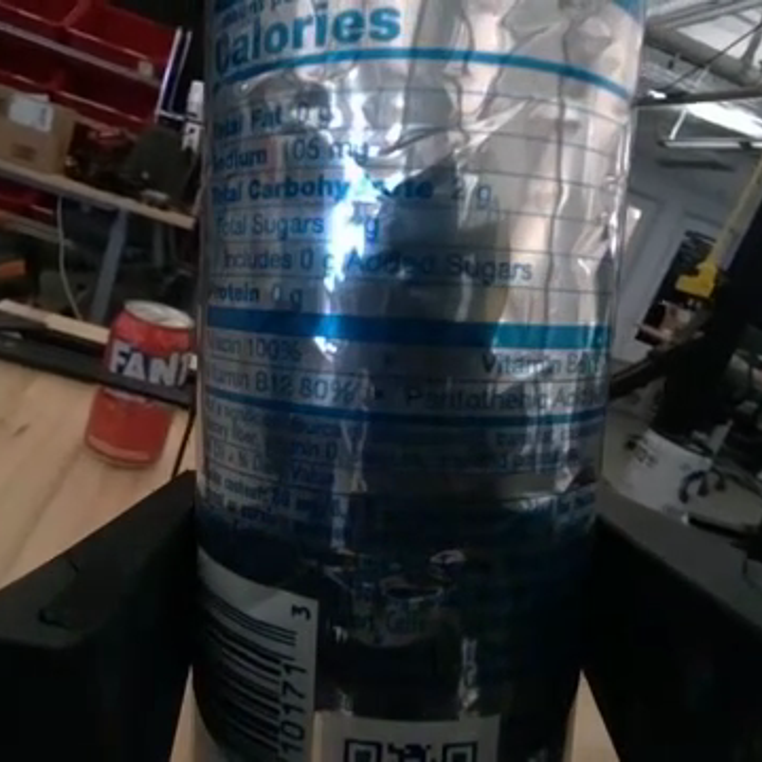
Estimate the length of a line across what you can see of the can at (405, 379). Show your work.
Real size ≈ 4.7 cm
Opposite edges: (199, 374), (603, 385)
Apparent size = sqrt((603 - 199)^2 + (385 - 374)^2) = 404 px
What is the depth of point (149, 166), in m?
2.669
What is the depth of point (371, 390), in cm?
7.0
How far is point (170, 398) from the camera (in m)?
0.535
